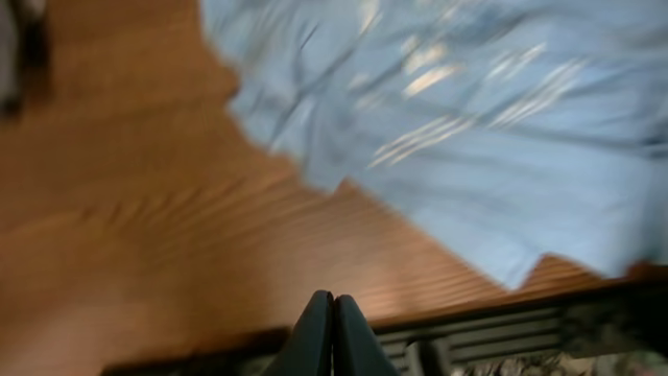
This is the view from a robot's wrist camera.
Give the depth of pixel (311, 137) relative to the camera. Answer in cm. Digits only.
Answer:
35
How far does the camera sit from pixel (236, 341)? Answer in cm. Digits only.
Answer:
41
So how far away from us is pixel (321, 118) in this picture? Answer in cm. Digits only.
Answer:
35
